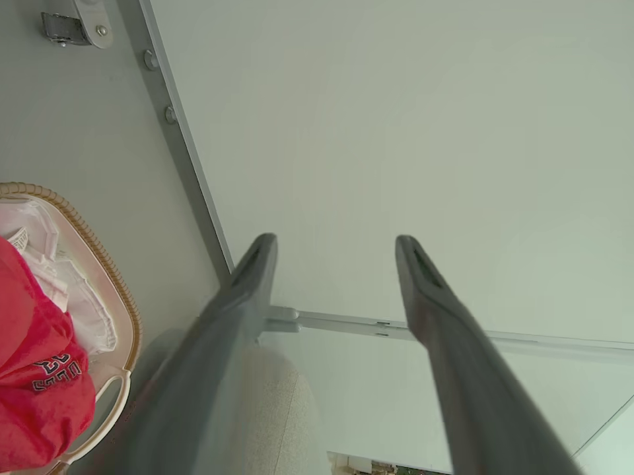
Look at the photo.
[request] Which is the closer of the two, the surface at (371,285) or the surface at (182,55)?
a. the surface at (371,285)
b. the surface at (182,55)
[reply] b.
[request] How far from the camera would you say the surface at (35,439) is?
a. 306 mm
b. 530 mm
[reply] a.
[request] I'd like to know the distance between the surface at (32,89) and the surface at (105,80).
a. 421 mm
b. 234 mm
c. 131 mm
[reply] c.
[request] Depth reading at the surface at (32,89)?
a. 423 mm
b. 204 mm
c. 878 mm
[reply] a.
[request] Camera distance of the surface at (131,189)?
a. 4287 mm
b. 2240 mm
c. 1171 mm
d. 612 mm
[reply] d.
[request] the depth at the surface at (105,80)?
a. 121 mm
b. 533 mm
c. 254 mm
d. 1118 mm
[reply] b.
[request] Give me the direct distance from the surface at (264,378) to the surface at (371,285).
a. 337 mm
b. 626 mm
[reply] a.
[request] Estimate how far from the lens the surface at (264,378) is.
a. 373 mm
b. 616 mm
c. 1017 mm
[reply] b.
